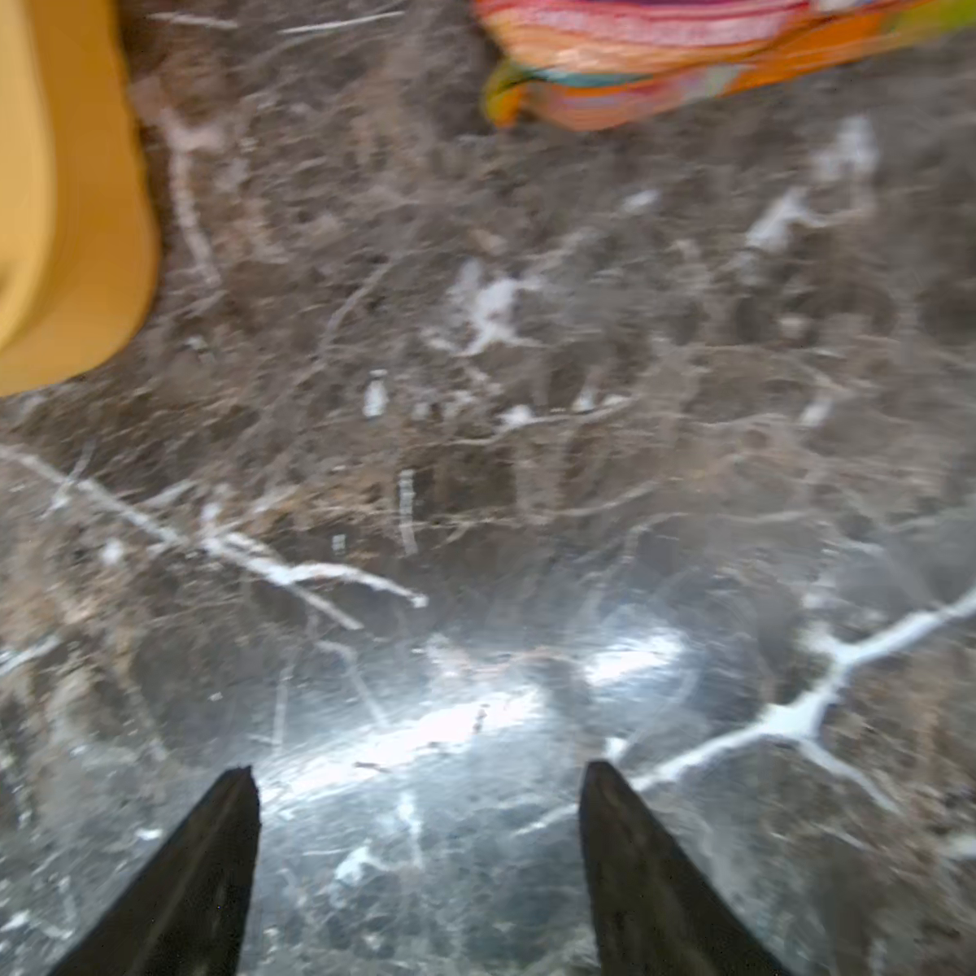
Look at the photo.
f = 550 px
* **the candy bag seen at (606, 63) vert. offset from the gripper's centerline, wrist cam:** 4.6 inches up.
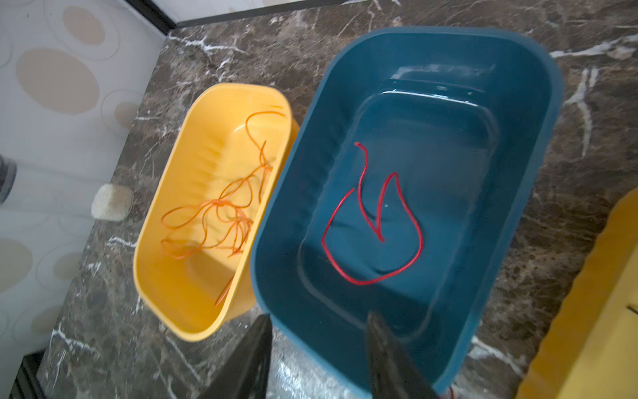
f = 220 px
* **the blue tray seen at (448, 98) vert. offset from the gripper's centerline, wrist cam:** 2.8 inches up.
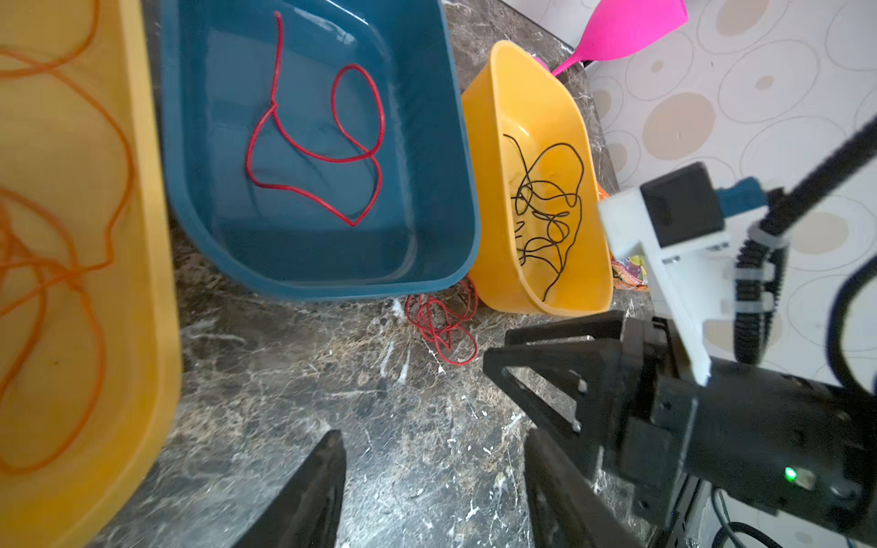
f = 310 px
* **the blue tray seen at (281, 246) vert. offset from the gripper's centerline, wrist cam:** 0.7 inches up.
